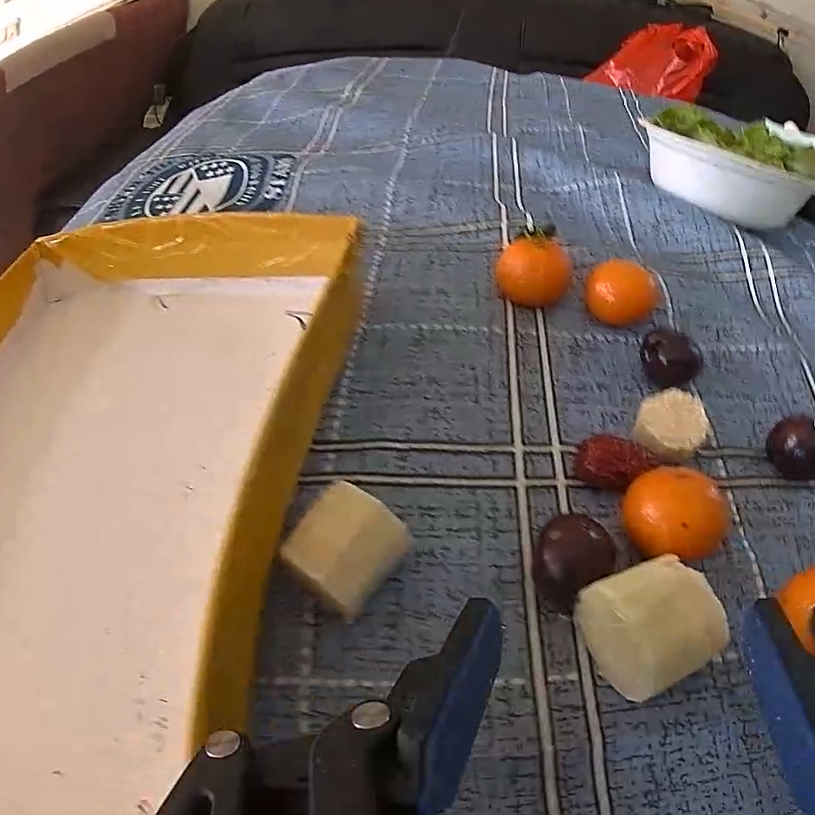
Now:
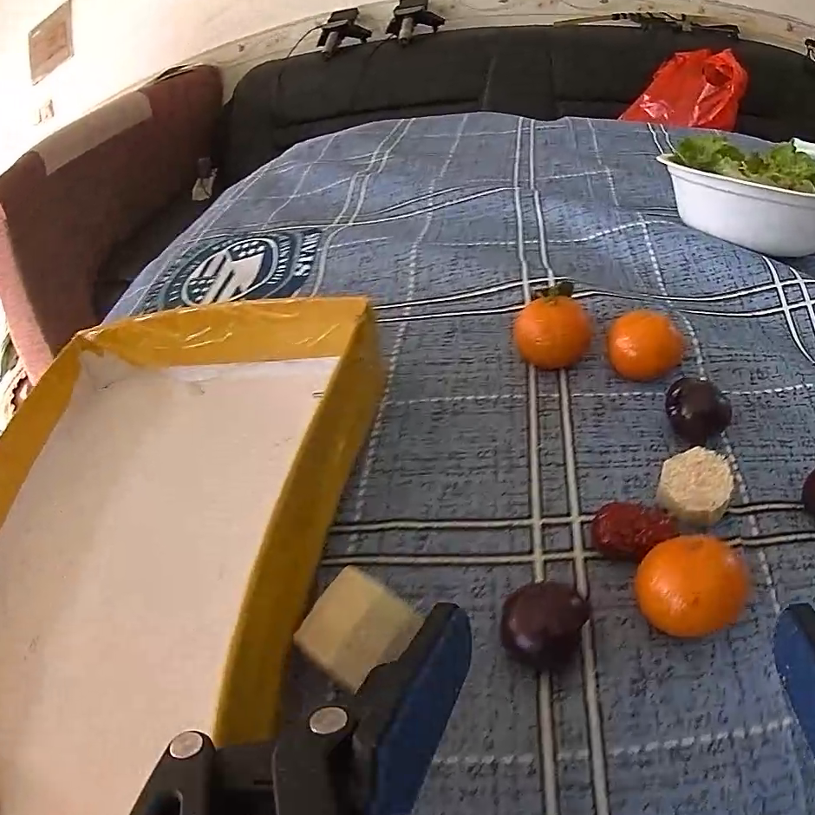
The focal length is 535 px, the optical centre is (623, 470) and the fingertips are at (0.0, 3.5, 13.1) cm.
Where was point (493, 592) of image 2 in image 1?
[478, 514]
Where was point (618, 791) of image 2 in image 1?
[609, 713]
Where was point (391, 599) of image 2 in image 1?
[384, 520]
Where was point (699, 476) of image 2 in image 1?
[677, 416]
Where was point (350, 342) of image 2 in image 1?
[340, 262]
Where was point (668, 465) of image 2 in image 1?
[646, 404]
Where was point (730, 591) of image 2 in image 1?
[713, 520]
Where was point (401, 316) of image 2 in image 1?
[378, 245]
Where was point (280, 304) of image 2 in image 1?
[263, 218]
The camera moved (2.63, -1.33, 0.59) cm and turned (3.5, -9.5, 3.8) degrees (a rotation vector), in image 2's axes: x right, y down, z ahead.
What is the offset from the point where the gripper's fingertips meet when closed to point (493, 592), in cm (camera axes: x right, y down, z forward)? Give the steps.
Same point in image 1: (478, 514)
Lens distortion: small
Corrected for the turn = (478, 514) rotated by (-3.5, 9.5, -3.8) degrees = (573, 552)
Parallax in x = 573 − 493 = 80 px
Pixels from centre = 573 − 623 = -50 px
Depth = (focal length × move right − pixels from centre × move ahead) / parallax = (535 × 2.63 − (-50) × 0.59) / 80 = (1407.05 − (-29.5)) / 80 = 1436.55 / 80 = 18.0 cm
Right of the camera ≈ -4.6 cm
Down from the camera ≈ 4.3 cm
From the fingertips = (right, down, depth) − fingertips = (-4.6, 4.3, 18.0) − (0.0, 3.5, 13.1) = (-4.6, 0.8, 4.9) cm
Between the fingers? no
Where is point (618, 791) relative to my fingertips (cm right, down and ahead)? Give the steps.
Same point in image 1: (609, 713)
Lens distortion: noticeable, but triangulation still works here
Corrected for the turn = (609, 713) rotated by (-3.5, 9.5, -3.8) degrees = (717, 754)
Parallax in x = 717 − 618 = 99 px
Pixels from centre = 717 − 623 = 94 px
Depth = (focal length × move right − pixels from centre × move ahead) / parallax = (535 × 2.63 − 94 × 0.59) / 99 = (1407.05 − 55.46) / 99 = 1351.59 / 99 = 13.7 cm
Right of the camera ≈ -0.2 cm
Down from the camera ≈ 9.5 cm
From the fingertips = (right, down, depth) − fingertips = (-0.2, 9.5, 13.7) − (0.0, 3.5, 13.1) = (-0.2, 6.0, 0.6) cm
Between the fingers? no
